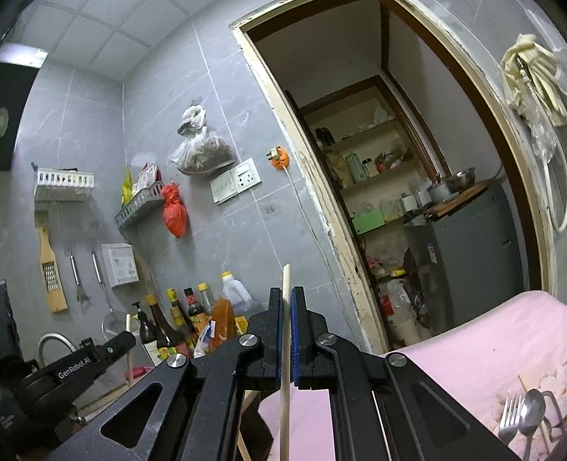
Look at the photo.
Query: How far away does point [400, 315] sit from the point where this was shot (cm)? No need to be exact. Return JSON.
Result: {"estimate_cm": 133}
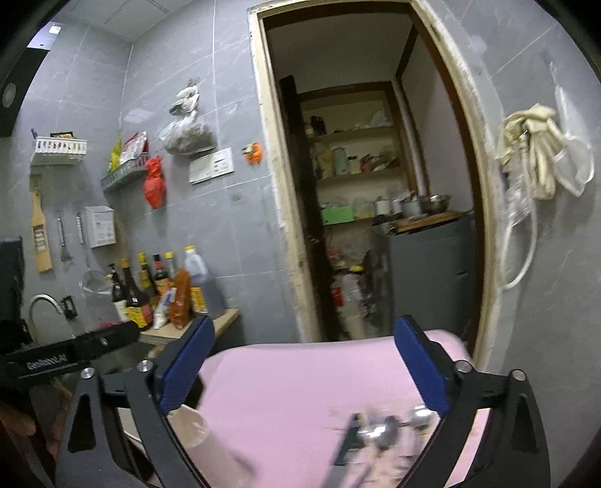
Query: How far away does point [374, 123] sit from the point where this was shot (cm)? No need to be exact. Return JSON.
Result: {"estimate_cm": 169}
